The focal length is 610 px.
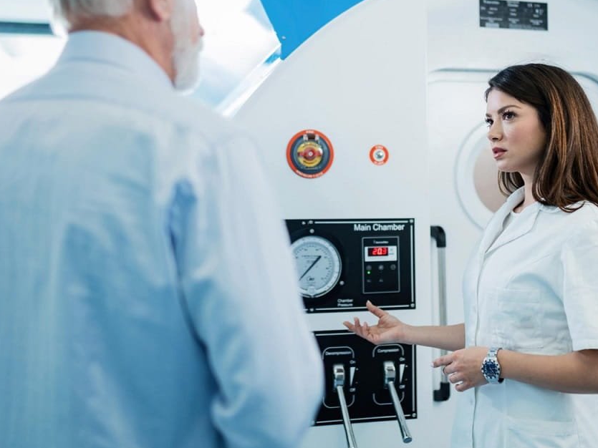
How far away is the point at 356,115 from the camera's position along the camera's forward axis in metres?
1.74

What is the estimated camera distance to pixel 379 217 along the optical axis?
5.81ft

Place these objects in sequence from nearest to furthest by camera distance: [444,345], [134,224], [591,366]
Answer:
[134,224] < [591,366] < [444,345]

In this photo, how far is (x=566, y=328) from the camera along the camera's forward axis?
137 centimetres

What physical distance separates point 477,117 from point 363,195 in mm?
646

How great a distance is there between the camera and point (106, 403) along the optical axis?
0.80m

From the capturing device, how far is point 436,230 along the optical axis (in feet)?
6.92

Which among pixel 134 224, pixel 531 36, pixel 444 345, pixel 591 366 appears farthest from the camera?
pixel 531 36

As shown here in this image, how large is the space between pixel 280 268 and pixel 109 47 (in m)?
0.38

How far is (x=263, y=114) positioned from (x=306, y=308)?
0.57m

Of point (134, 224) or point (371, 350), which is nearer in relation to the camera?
point (134, 224)

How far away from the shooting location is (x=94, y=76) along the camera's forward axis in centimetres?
82

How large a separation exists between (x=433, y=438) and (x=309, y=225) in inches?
34.2

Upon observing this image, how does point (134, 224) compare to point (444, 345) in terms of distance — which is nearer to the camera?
point (134, 224)

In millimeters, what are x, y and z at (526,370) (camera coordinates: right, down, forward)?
(501, 322, 1324)

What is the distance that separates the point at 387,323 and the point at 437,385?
0.52 metres

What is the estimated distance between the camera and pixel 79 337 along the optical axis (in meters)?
0.78

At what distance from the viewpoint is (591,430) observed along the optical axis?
4.65 ft

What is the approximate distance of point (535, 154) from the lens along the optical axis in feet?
4.77

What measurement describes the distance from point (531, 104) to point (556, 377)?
0.64 m

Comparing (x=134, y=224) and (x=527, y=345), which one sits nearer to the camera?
(x=134, y=224)

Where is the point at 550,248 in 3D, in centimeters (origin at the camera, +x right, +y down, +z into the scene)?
(58, 6, 137)

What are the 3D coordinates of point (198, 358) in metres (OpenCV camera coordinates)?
(-0.13, 0.18, 0.82)
